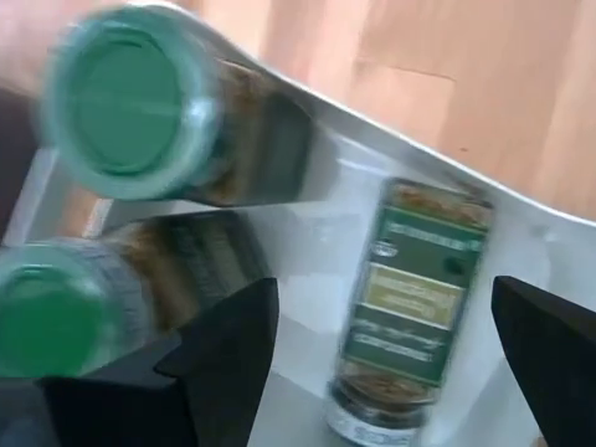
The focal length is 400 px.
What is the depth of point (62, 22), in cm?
21.0
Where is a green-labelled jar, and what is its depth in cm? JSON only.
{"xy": [170, 124], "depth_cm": 8.7}
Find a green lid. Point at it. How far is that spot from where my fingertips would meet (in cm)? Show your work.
Where the fingertips would meet: at (380, 298), depth ≈ 11.0 cm
Green lid: at (132, 106), depth ≈ 8.7 cm
Ahead = object depth − fingertip depth = 8.7 − 11.0 = -2.3 cm
Right of the fingertips ≈ -5.6 cm
Down from the fingertips ≈ -4.6 cm
Total distance = √(ahead² + right² + down²) = √((-2.3)² + (-5.6)² + (-4.6)²) = 7.6 cm
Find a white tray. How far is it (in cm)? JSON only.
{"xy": [576, 256], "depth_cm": 18.4}
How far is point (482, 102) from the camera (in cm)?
18.7
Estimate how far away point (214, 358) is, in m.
0.069
